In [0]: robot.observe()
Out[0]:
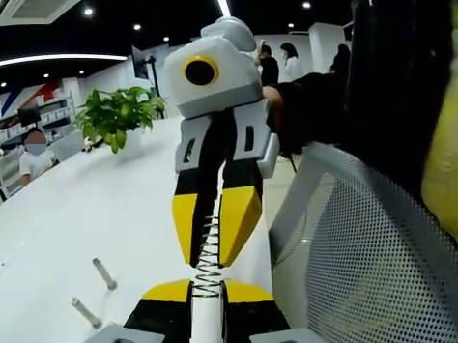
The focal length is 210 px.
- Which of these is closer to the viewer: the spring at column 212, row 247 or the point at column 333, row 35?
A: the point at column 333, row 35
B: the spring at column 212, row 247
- B
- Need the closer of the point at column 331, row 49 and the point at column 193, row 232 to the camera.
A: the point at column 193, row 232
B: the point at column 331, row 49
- A
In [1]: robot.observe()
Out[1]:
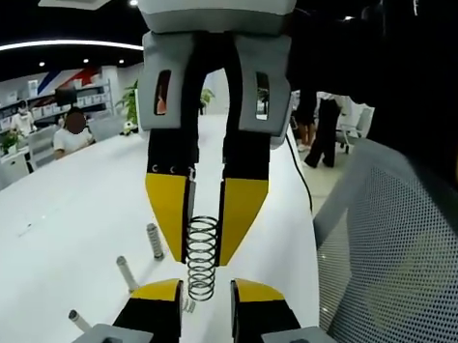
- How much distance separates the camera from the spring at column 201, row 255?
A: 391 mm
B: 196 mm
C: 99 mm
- C
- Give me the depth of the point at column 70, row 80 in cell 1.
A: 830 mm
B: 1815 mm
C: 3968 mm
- C
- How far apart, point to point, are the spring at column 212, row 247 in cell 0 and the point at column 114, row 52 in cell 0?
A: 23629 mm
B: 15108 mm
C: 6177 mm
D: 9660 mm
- C
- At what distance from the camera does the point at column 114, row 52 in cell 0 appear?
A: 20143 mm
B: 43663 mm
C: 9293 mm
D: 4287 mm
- D
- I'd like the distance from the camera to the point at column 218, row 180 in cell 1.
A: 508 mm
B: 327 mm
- A
